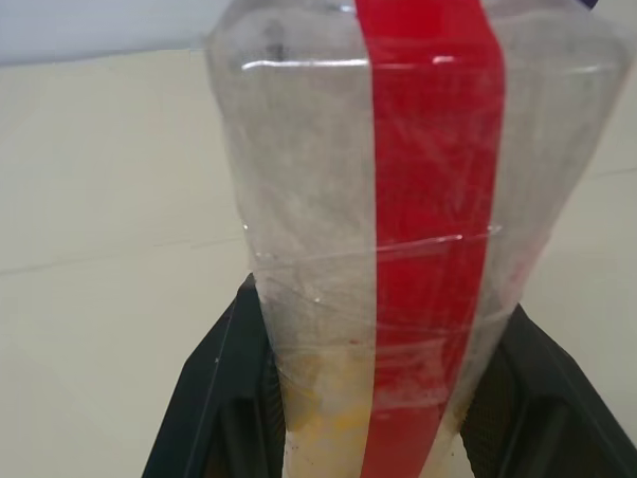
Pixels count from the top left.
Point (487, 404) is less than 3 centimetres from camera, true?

nope

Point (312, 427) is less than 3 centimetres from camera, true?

nope

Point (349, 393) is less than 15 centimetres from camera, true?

yep

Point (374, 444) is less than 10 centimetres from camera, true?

yep

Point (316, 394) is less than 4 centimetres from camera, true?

nope

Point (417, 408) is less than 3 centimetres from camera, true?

nope

